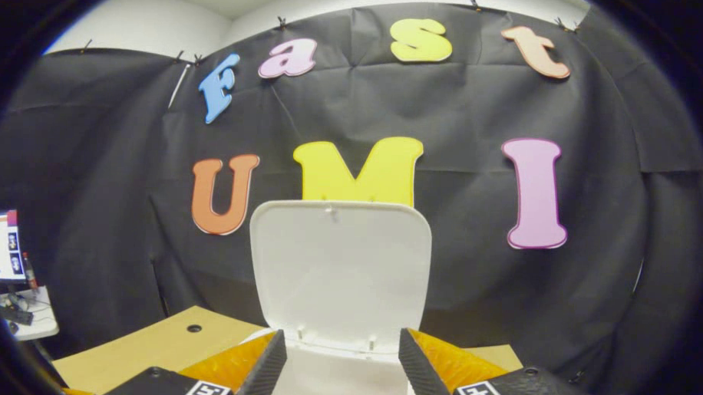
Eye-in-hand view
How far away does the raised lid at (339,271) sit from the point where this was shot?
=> about 24.2 cm
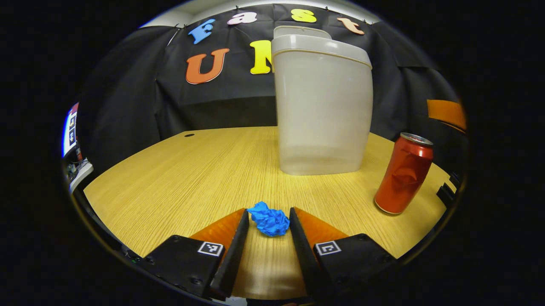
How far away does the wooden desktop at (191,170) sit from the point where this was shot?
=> about 26.5 cm
